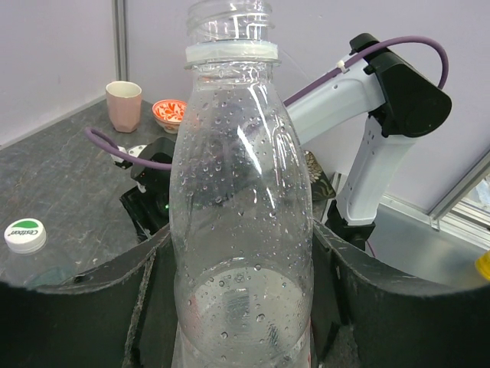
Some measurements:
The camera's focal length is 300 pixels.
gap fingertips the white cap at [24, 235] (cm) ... 25.4
